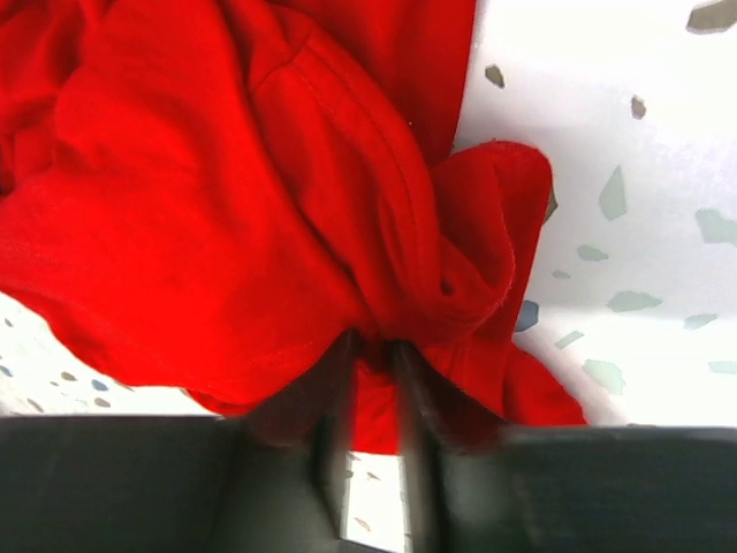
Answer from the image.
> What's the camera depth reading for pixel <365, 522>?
The depth is 11.9 in.
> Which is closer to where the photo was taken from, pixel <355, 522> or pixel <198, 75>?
Pixel <198, 75> is nearer.
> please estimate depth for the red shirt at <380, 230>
4.6 in.
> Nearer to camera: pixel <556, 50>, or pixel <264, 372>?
Pixel <556, 50> sits closer.
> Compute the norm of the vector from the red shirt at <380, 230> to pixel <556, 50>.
I get 2.3 in.
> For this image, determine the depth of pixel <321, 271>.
Maybe 4.9 in.
